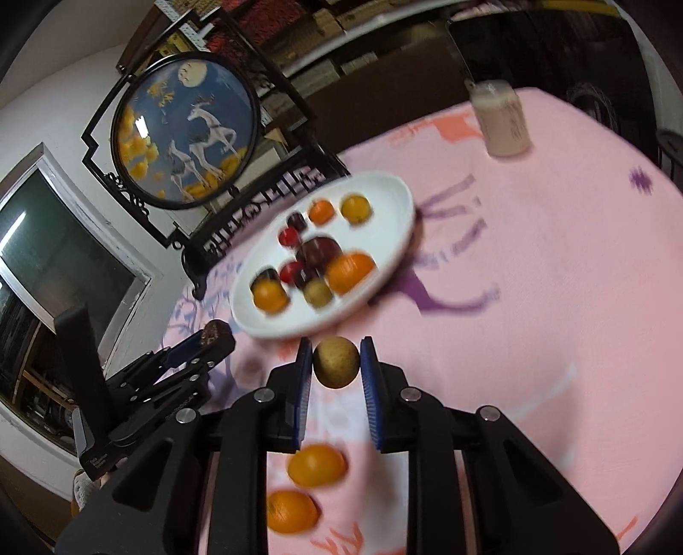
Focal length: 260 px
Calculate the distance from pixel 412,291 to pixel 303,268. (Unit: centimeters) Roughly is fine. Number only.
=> 12
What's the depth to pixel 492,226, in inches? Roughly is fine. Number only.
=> 8
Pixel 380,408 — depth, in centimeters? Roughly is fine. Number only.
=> 7
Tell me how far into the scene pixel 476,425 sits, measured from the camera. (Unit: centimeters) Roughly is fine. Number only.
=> 6
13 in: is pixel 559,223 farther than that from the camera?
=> no
